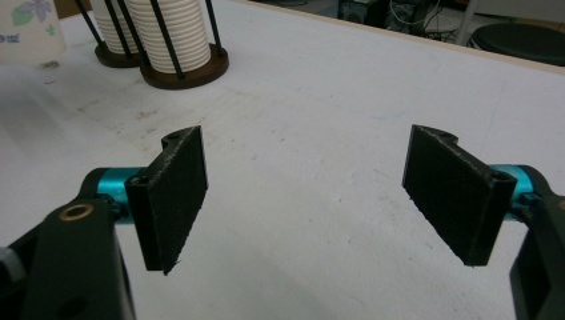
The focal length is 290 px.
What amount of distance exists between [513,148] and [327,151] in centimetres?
15.8

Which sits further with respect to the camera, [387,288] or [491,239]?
[387,288]

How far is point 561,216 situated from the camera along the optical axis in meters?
0.07

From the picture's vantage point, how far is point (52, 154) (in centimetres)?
25.7

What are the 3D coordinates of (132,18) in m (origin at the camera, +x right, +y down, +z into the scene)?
(-0.165, -0.156, 0.318)

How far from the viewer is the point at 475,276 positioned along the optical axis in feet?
0.55

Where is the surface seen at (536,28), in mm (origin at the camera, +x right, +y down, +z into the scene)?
(856, -441, 970)

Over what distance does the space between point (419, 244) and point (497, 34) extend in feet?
3.60

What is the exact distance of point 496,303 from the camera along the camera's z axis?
0.16 meters

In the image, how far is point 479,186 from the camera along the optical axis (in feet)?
0.24

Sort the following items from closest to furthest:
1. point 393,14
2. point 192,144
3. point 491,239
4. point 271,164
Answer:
point 491,239 < point 192,144 < point 271,164 < point 393,14

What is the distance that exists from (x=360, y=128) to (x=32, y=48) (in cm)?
27.3

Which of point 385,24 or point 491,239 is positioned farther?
point 385,24

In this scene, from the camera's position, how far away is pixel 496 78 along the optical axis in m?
0.33

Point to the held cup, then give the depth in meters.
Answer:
(29, 31), 0.212 meters

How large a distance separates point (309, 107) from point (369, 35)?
0.688 ft

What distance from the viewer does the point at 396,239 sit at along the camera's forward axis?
0.614 ft

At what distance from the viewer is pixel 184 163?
9.2cm
